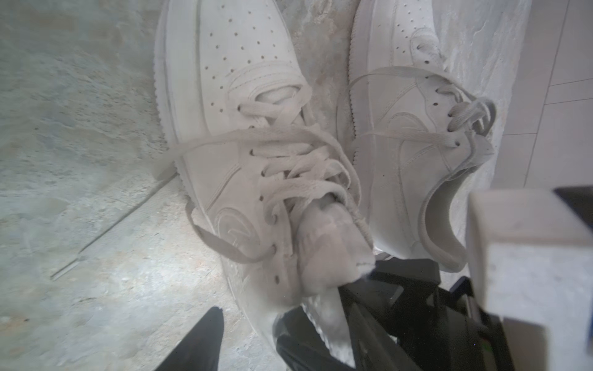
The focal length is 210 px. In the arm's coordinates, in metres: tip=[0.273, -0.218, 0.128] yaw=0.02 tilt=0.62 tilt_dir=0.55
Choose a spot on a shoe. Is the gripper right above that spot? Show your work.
Shoe: pixel (423, 125)
Spot straight below the gripper: (223, 235)
Gap right in the picture ≈ 0.147 m
Gap up in the picture ≈ 0.089 m
Picture right, in the arm's axes = (cos(yaw), sin(yaw)) = (cos(0.02), sin(0.02)) = (1.000, 0.020)
Picture up, in the arm's axes = (-sin(yaw), cos(yaw)) = (-0.020, 1.000)
Move = gap right · picture right + gap up · picture up = 0.147 · (1.000, 0.020) + 0.089 · (-0.020, 1.000) = (0.145, 0.092) m
Goal = tip + move = (0.273, -0.218) + (0.145, 0.092) = (0.418, -0.126) m
Length of the move = √(0.145² + 0.092²) = 0.172 m
Lined up (within 0.02 m)? 0.172 ≥ 0.02, so no
